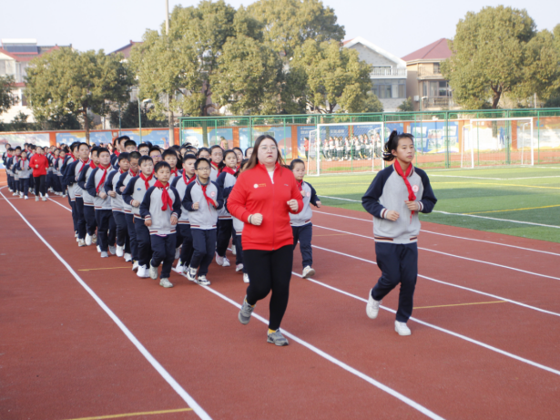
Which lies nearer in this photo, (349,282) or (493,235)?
(349,282)

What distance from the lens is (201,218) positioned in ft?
27.0

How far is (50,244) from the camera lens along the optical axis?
12.2 metres

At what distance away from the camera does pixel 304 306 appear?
713 cm

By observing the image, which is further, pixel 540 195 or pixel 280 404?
pixel 540 195

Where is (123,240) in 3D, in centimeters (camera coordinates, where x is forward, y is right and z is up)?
(1061, -268, -53)

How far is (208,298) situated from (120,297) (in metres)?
1.11

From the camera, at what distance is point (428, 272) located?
29.3ft

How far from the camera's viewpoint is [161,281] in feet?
27.2

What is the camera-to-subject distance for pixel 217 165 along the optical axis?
9.73 m

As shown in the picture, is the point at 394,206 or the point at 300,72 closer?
the point at 394,206

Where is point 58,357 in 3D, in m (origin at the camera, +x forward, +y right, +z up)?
(5.37, -1.92, -1.28)

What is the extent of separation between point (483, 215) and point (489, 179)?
34.4 feet

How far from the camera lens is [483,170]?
1196 inches

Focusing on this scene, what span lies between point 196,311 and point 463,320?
9.42 ft

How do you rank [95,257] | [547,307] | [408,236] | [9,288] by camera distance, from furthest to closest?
[95,257] > [9,288] > [547,307] > [408,236]

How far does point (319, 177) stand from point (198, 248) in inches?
893

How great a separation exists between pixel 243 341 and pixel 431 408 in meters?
2.09

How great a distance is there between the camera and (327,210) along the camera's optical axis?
17214mm

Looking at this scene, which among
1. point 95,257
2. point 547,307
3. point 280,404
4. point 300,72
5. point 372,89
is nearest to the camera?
point 280,404

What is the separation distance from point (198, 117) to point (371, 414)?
2589 centimetres

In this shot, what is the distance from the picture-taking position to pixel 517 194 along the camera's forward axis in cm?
1921

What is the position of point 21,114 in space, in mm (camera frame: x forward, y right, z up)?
(48574, -20308, 7509)
